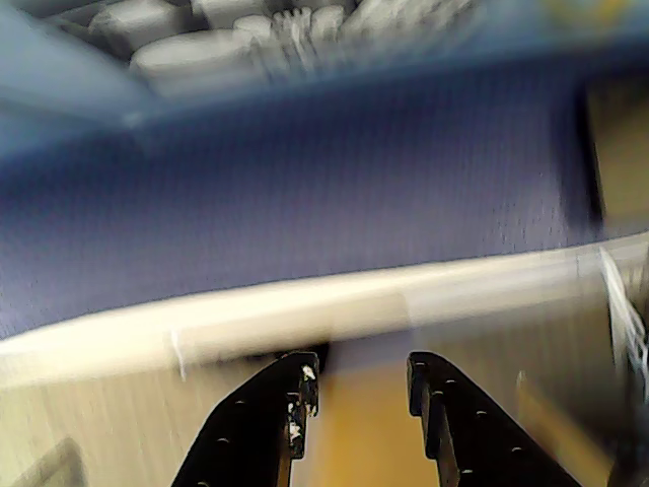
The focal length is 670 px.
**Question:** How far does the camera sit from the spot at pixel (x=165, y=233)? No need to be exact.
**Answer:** The distance between the lens and the spot at pixel (x=165, y=233) is 31 cm.

